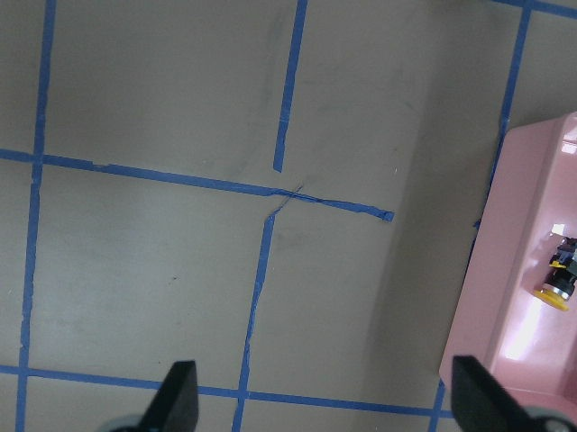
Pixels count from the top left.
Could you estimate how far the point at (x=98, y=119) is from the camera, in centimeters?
42.3 centimeters.
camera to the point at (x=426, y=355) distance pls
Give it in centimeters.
49.4 centimeters.
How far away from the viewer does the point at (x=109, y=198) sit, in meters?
0.437 meters.
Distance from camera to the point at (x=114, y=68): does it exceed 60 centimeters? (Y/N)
N.
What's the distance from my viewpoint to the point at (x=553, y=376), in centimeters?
50.9 centimeters.
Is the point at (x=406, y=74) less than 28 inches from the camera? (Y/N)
Y.
